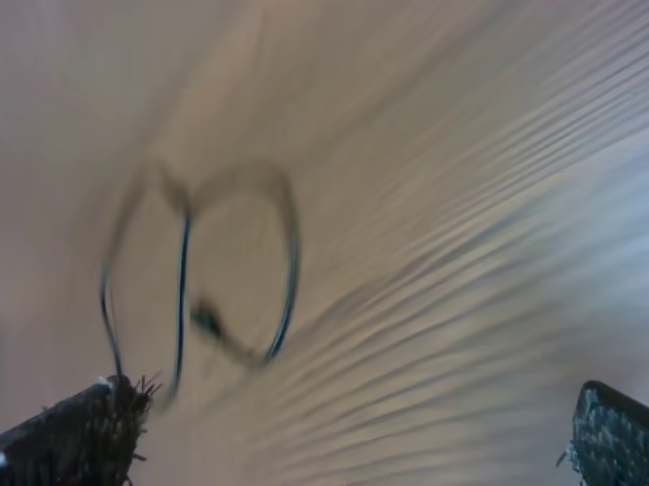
Of the point at column 102, row 462 and the point at column 262, row 392, the more remote from the camera is the point at column 262, row 392.
From where the picture was taken, the point at column 367, row 357 is about 222 mm away.
Relative to the camera, the point at column 3, row 339 sits at a depth of 878 mm.
Along the camera's viewing axis, the point at column 476, row 312 is 180 mm out.
The point at column 161, row 234 sits 404 mm from the camera.
The point at column 622, row 211 appears at a camera distance of 141 mm.
Going straight from the point at column 262, row 392 to the point at column 102, row 462 covers 206 mm.
